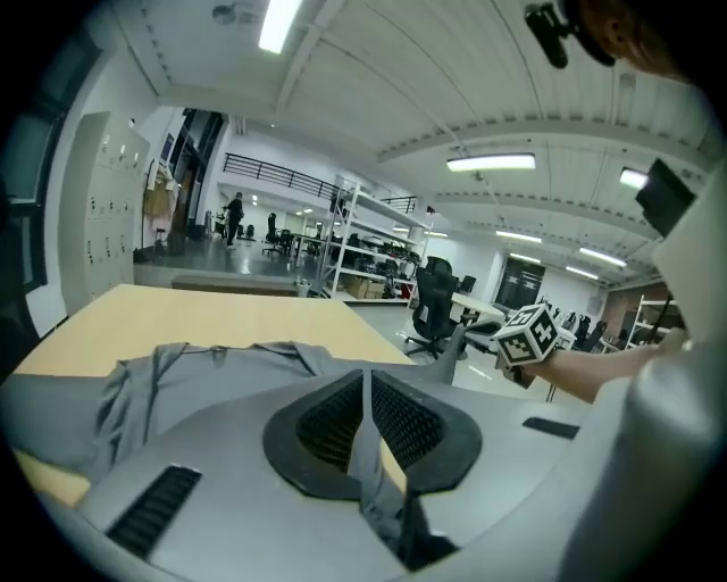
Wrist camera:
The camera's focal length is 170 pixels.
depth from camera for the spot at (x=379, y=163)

2.74 m

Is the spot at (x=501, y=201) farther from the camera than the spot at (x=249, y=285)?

yep

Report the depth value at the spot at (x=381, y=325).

2.52 m

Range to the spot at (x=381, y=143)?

2.37 m

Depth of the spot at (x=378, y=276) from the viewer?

3.01 m

